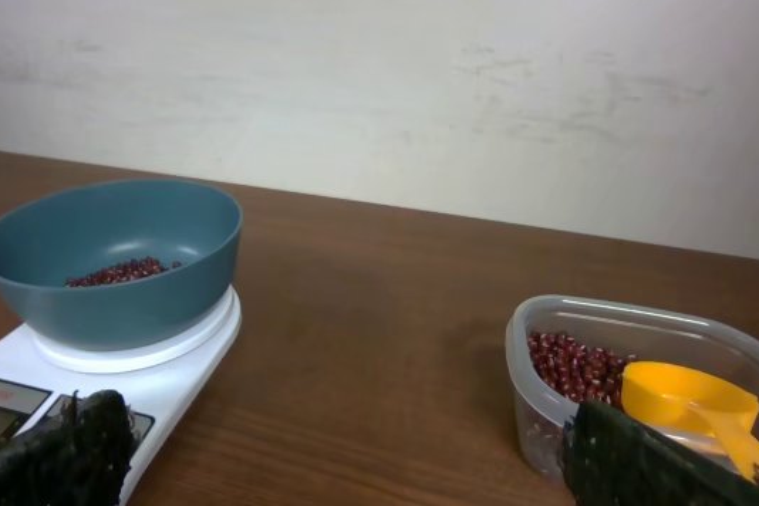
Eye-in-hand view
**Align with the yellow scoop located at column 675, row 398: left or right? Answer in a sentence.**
To reach the yellow scoop located at column 675, row 398, the hand has to go right.

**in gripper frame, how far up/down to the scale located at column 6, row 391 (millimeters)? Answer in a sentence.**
The gripper's vertical error to the scale located at column 6, row 391, expressed in its own frame, is 132 mm down.

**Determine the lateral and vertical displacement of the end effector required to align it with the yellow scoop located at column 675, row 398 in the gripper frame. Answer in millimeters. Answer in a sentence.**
To line the gripper up with the yellow scoop located at column 675, row 398 in its own frame, it should move 176 mm to the right and 108 mm down.

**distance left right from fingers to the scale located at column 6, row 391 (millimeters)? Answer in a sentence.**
Laterally, the scale located at column 6, row 391 lies away from the gripper tips by 222 mm to the left.

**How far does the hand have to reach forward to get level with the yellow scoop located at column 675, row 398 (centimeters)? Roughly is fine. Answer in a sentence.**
Projected onto the approach axis, the distance from the fingertips to the yellow scoop located at column 675, row 398 comes to 12 cm.

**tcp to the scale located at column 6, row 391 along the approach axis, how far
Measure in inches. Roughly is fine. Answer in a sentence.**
In the gripper's forward direction, the gap from the tips to the scale located at column 6, row 391 measures 6 in.

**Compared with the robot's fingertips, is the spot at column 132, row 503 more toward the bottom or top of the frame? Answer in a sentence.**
The spot at column 132, row 503 is nearer the bottom of the frame than the robot's fingertips.

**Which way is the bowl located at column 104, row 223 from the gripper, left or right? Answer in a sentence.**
Relative to the end effector, the bowl located at column 104, row 223 falls on the left.

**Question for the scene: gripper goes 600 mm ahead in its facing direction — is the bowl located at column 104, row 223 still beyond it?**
No

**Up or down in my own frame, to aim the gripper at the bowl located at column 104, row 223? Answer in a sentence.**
For pointing at the bowl located at column 104, row 223, the required vertical shift in gripper coordinates is down.

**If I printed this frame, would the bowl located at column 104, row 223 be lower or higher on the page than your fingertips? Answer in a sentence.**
In the frame, the bowl located at column 104, row 223 appears higher than the fingertips.

